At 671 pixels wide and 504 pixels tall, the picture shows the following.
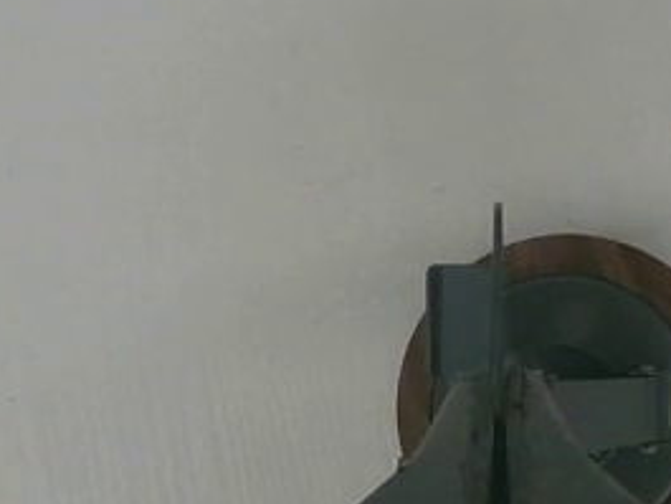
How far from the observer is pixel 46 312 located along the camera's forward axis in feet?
1.036

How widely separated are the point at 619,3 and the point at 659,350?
0.100 m

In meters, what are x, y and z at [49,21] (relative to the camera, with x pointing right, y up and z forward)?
(-0.086, 0.071, 0.324)

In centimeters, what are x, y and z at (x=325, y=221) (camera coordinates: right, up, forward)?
(-0.2, 0.9, 29.1)

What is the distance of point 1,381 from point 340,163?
123 millimetres

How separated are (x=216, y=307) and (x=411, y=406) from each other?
6.6 cm

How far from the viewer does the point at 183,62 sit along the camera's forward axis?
0.310 metres

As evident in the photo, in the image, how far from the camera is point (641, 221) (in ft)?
0.863

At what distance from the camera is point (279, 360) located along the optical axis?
0.957 ft

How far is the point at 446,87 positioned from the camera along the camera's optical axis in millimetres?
284

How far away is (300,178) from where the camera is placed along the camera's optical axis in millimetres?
295

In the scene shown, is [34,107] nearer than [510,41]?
No

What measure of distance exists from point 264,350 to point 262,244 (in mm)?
31

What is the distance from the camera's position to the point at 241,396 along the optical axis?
29.4 cm

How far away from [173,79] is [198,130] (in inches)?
0.70

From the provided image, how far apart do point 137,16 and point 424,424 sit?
0.152 meters

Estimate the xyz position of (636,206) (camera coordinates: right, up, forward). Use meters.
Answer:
(0.083, 0.013, 0.264)

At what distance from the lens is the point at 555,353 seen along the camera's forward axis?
0.249 metres

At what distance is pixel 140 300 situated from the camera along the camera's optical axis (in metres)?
0.307

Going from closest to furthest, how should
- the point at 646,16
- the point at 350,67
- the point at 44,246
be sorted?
the point at 646,16 < the point at 350,67 < the point at 44,246

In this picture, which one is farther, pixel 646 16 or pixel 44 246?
pixel 44 246

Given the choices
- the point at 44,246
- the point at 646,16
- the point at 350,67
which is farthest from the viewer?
the point at 44,246
